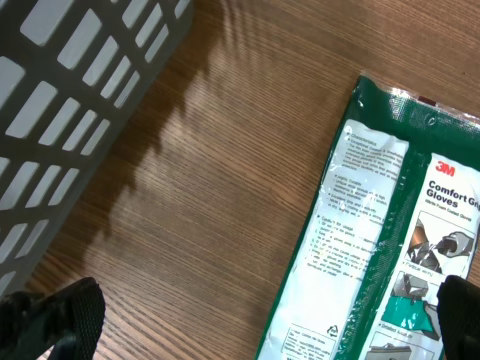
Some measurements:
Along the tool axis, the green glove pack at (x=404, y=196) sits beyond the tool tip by 14 cm.
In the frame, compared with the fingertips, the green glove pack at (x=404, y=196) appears higher.
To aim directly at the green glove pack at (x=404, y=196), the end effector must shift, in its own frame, down.
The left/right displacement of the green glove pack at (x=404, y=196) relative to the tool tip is 10 cm right.
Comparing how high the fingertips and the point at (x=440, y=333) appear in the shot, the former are higher.
